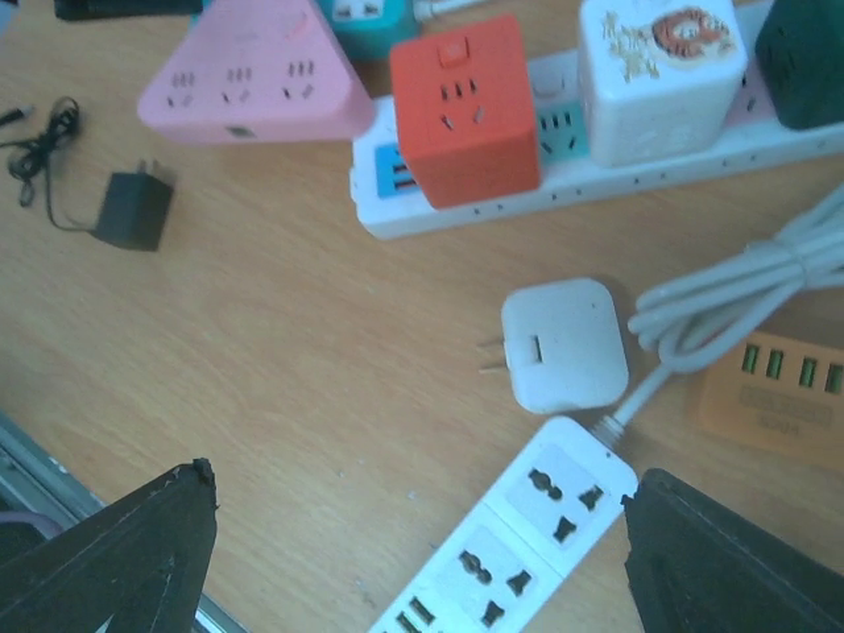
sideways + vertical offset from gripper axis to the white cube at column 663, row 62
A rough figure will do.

94 mm to the right, 73 mm up

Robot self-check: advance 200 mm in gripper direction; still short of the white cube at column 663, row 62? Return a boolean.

false

